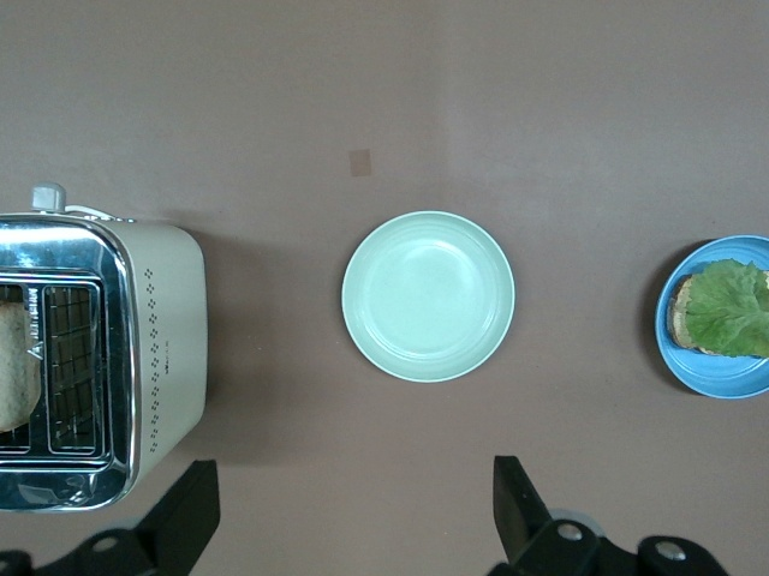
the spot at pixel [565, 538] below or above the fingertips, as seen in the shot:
Below
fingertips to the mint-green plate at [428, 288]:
39.9 centimetres
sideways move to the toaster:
Left: 21.6 centimetres
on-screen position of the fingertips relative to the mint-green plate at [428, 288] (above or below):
Below
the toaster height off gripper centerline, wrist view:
Up: 4.6 centimetres
